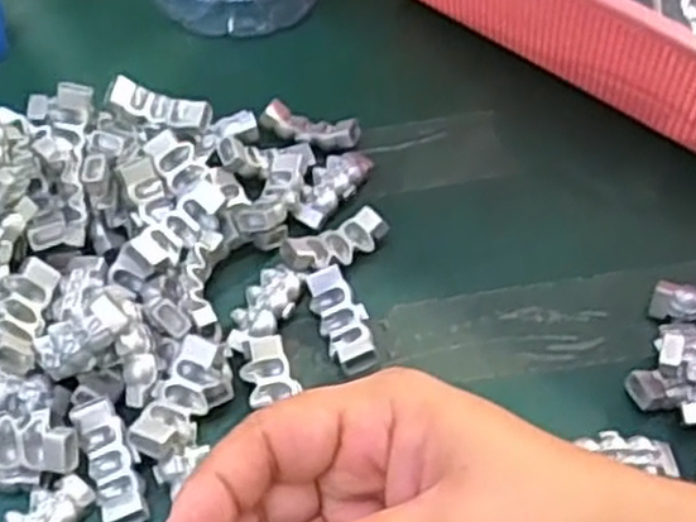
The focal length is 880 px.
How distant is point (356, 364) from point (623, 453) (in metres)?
0.106

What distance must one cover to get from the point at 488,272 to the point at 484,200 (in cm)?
3.9

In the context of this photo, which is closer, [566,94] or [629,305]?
[629,305]

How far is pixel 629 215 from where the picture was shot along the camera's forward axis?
1.364 ft

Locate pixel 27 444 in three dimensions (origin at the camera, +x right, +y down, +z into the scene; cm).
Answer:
(-11.4, 6.5, 31.3)

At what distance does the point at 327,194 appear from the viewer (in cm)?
40.0

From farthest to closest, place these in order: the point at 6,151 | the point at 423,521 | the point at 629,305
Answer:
the point at 629,305, the point at 6,151, the point at 423,521

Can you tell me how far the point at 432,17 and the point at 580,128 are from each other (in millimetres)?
109

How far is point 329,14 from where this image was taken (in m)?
0.496

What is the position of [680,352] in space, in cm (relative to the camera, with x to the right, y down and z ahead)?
(12.7, 3.5, 33.9)

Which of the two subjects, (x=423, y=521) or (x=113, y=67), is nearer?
(x=423, y=521)

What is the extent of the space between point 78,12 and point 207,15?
0.253 ft

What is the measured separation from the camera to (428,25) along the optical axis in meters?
0.490

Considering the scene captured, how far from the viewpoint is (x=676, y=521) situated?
239 millimetres

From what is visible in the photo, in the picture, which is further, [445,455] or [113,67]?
[113,67]

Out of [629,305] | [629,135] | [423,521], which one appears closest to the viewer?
[423,521]

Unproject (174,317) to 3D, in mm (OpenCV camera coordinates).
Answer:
(-66, 22, 335)

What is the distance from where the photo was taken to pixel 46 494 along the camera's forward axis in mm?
312

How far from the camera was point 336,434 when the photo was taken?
23.3 centimetres

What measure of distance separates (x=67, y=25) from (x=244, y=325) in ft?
0.758

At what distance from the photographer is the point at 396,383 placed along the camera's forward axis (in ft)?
0.785

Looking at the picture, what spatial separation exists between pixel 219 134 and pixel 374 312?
0.110 meters

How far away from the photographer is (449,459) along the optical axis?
0.745 ft
